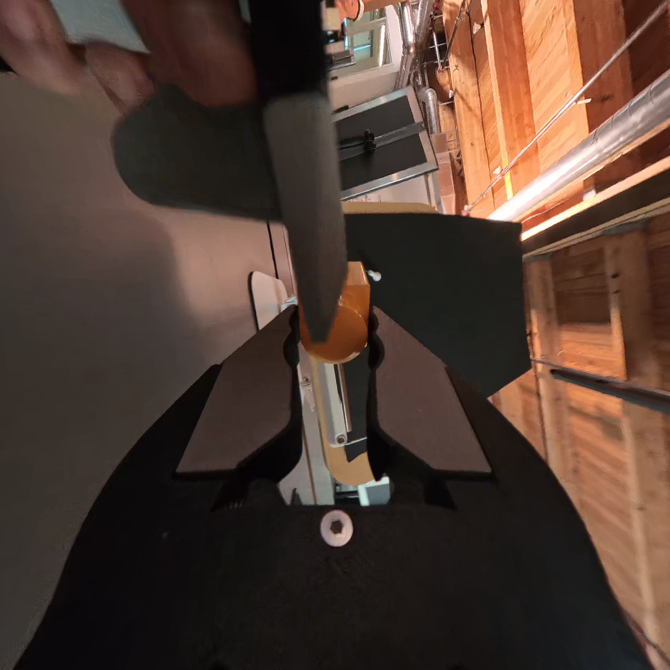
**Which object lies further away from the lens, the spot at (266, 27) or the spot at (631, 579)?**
The spot at (631, 579).

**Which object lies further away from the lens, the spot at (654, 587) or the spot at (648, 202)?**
The spot at (654, 587).

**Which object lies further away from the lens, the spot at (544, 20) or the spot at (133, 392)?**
The spot at (544, 20).

